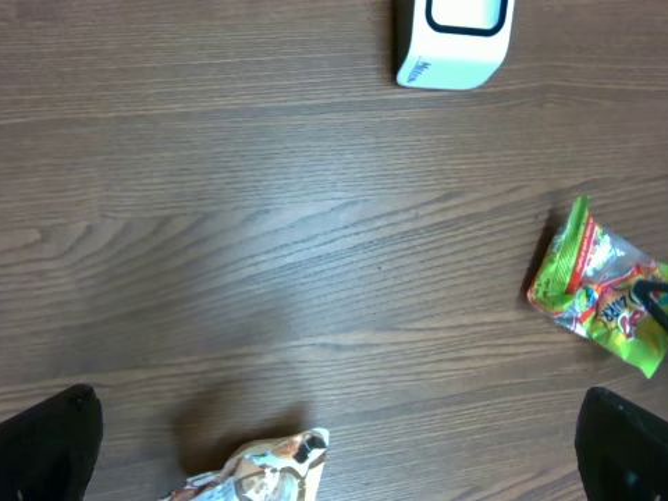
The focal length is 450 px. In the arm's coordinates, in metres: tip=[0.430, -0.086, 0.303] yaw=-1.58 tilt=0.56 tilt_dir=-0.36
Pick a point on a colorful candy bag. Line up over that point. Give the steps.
Colorful candy bag: pixel (596, 265)
Where the gripper would land: (257, 311)
Gap right in the picture: about 0.337 m
Gap up in the picture: about 0.048 m
Picture right, in the arm's axes = (cos(yaw), sin(yaw)) = (cos(-1.58), sin(-1.58)) = (-0.009, -1.000)
Picture up, in the arm's axes = (-sin(yaw), cos(yaw)) = (1.000, -0.009)
Move = gap right * picture right + gap up * picture up = 0.337 * (-0.009, -1.000) + 0.048 * (1.000, -0.009) = (0.045, -0.337) m
New position = tip + move = (0.430, -0.086) + (0.045, -0.337) = (0.475, -0.423) m
Distance to move = sqrt(0.045^2 + (-0.337)^2) = 0.340 m
Already lined up (within 0.02 m)? 0.340 >= 0.02, so no
